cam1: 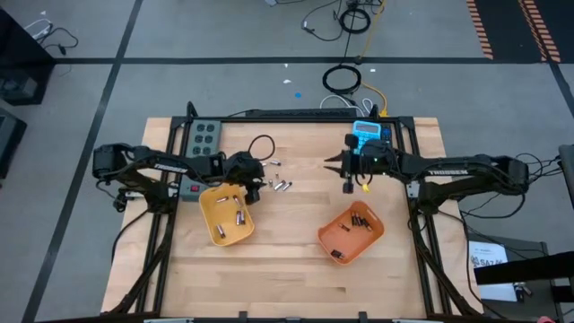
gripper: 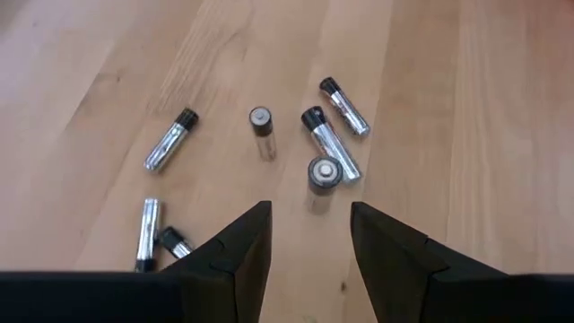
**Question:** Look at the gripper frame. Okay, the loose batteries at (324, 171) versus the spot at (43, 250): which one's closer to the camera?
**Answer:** The loose batteries at (324, 171).

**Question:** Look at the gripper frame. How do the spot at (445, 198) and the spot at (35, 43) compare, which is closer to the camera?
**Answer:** The spot at (445, 198).

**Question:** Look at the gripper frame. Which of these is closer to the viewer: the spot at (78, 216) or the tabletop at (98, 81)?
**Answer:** The spot at (78, 216).

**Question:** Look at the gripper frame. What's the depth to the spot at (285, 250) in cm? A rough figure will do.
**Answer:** About 15 cm.

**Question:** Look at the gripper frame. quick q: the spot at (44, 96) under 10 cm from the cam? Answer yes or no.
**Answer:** No.

